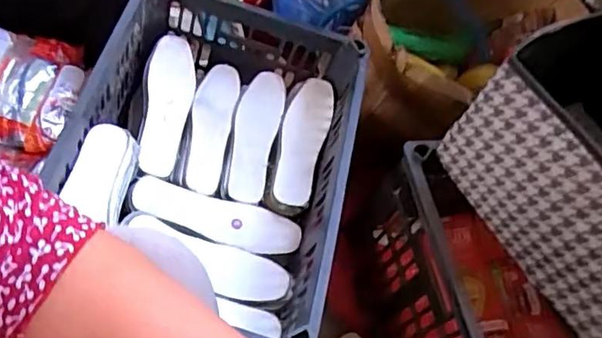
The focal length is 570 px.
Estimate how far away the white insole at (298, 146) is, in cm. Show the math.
Endpoints: (320, 78), (282, 211)
Actual size ≈ 20.4 cm
Size in pixels = √((320 − 282)² + (211 − 78)²) = 138 px
Distance = focal length × actual size ÷ size in pixels = 570 × 20.4 ÷ 138 = 84.3 cm
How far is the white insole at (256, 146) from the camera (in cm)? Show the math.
Endpoints: (270, 71), (238, 202)
Actual size ≈ 20.0 cm
Size in pixels = √((270 − 238)² + (202 − 71)²) = 135 px
Distance = focal length × actual size ÷ size in pixels = 570 × 20.0 ÷ 135 = 84.4 cm
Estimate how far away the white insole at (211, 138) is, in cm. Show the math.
Endpoints: (224, 64), (195, 192)
Actual size ≈ 19.7 cm
Size in pixels = √((224 − 195)² + (192 − 64)²) = 131 px
Distance = focal length × actual size ÷ size in pixels = 570 × 19.7 ÷ 131 = 85.7 cm
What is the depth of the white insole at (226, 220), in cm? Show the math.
Endpoints: (131, 194), (300, 243)
Actual size ≈ 24.2 cm
Size in pixels = √((300 − 131)² + (243 − 194)²) = 176 px
Distance = focal length × actual size ÷ size in pixels = 570 × 24.2 ÷ 176 = 78.4 cm
